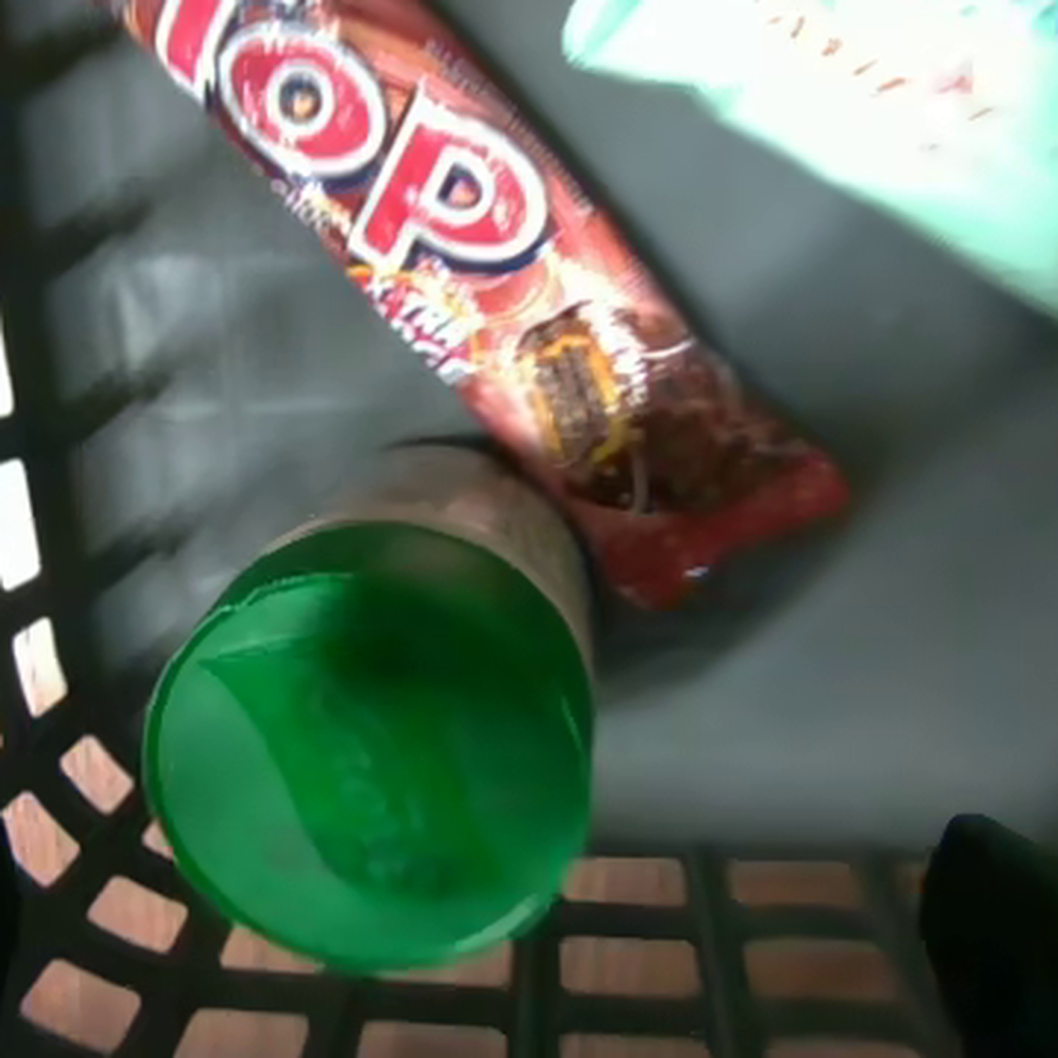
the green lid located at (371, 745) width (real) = 6.3 cm
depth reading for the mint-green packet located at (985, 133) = 16.2 cm
